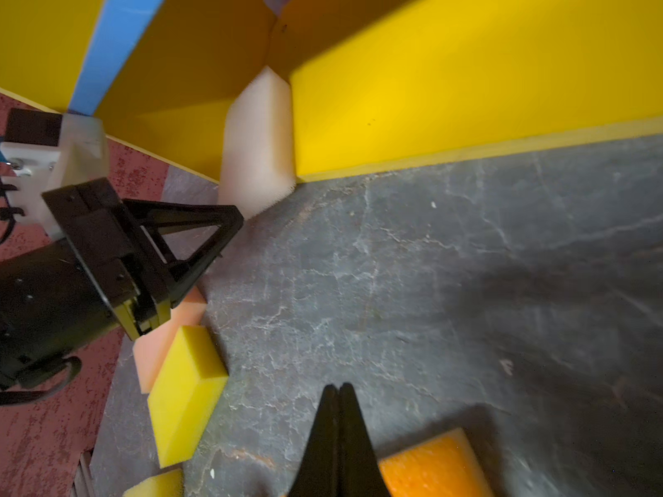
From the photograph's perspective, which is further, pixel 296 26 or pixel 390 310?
pixel 296 26

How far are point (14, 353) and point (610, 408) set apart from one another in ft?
0.804

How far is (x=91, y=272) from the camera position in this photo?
13.1 centimetres

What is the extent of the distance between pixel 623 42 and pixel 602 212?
6.3 centimetres

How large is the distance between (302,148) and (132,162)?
1.506 ft

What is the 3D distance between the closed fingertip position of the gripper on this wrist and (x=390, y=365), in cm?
6.6

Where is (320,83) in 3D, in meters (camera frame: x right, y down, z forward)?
(-0.009, -0.130, 0.230)

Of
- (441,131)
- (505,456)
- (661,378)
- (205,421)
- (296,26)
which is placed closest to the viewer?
(661,378)

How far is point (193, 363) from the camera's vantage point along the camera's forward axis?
0.243 meters

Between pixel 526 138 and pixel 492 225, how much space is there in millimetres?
38

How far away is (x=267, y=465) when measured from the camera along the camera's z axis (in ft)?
0.644

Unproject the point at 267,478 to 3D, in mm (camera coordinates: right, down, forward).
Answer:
(-44, 147, 195)

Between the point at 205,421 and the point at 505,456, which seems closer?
the point at 505,456

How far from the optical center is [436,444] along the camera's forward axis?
0.371 feet

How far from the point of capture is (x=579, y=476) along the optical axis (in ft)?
0.324

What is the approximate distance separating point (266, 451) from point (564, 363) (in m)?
0.188

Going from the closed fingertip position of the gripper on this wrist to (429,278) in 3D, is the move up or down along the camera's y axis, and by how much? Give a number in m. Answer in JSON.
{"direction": "up", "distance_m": 0.033}

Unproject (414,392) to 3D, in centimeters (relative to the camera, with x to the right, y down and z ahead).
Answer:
(4.2, 6.7, 14.1)

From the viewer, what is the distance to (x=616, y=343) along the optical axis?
0.099 m

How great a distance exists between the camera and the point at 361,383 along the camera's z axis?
16.2cm

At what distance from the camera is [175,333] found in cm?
28.6

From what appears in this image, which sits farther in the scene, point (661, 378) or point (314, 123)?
point (314, 123)

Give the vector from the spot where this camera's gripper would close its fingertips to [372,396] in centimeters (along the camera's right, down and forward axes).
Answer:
(2.3, 2.8, 6.0)

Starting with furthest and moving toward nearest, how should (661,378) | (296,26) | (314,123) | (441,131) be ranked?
1. (296,26)
2. (314,123)
3. (441,131)
4. (661,378)

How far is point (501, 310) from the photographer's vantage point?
0.124 metres

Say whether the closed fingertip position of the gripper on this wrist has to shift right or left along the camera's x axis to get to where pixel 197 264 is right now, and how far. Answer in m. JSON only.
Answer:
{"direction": "left", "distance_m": 0.088}
